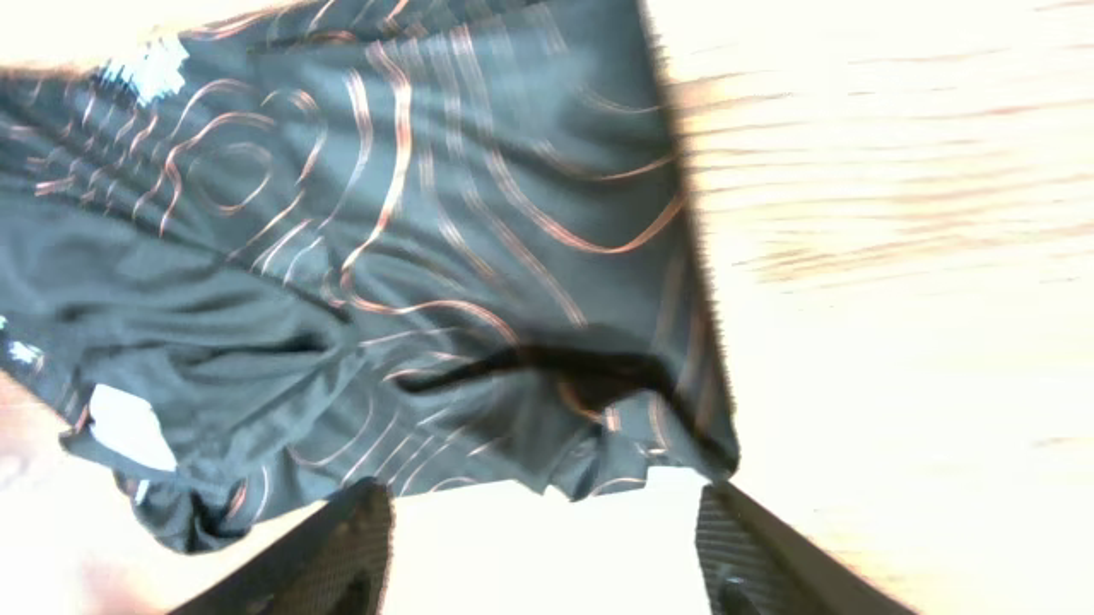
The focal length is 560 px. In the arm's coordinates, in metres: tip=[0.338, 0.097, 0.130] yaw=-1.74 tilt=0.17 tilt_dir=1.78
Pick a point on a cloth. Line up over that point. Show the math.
Cloth: pixel (351, 250)
Where the gripper would land: (600, 235)
Error right in the image: about -0.099 m
Error up in the image: about -0.010 m
Image right, in the arm's axes = (cos(yaw), sin(yaw)) = (cos(-1.74), sin(-1.74)) = (-0.168, -0.986)
Image up, in the arm's axes = (-sin(yaw), cos(yaw)) = (0.986, -0.168)
Move = error right * image right + error up * image up = -0.099 * (-0.168, -0.986) + (-0.010) * (0.986, -0.168) = (0.007, 0.099) m
New position = tip + move = (0.338, 0.097) + (0.007, 0.099) = (0.345, 0.196) m
Distance to move = sqrt(0.007^2 + 0.099^2) = 0.099 m
Lined up to begin with (within 0.02 m)? 0.099 >= 0.02, so no
